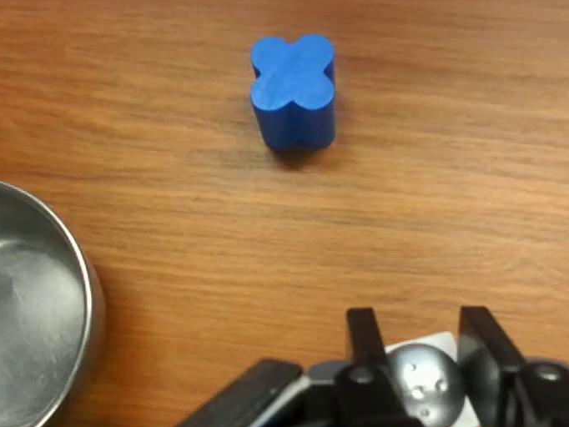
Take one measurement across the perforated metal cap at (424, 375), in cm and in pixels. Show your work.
Actual size: about 2.4 cm
Opposite edges: (407, 343), (451, 424)
Size in pixels = sqrt((451 - 407)^2 + (424 - 343)^2) = 92 px
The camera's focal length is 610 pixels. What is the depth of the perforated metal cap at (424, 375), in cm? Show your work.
Depth = focal length * actual size / size in pixels = 610 * 2.4 / 92 = 15.9 cm
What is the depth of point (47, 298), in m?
0.296
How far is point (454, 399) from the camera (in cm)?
15.8
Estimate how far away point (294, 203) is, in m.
0.301
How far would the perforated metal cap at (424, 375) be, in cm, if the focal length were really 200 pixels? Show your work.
Depth = focal length * actual size / size in pixels = 200 * 2.4 / 92 = 5.2 cm
